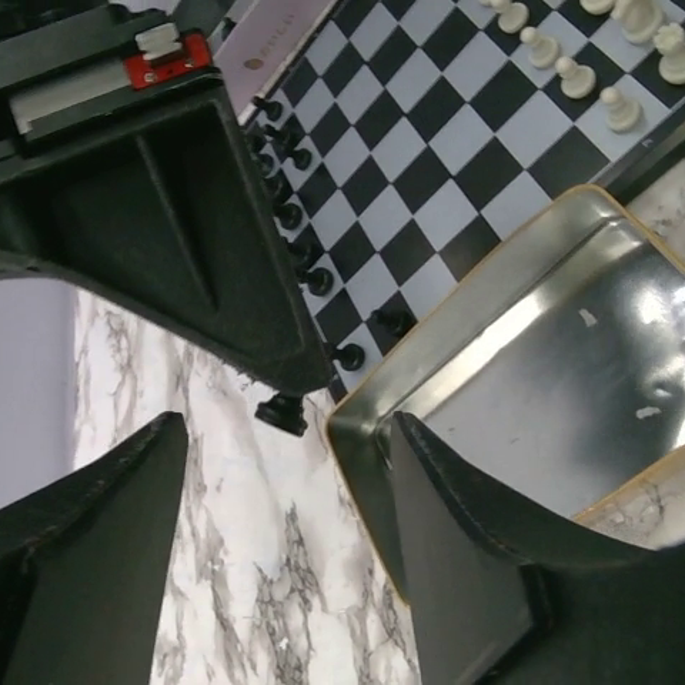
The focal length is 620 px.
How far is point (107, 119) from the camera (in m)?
0.147
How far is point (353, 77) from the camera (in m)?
0.432
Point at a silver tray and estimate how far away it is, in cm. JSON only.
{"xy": [581, 367], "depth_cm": 30.3}
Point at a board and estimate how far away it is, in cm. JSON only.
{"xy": [447, 136], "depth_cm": 36.6}
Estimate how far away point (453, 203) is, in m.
0.356
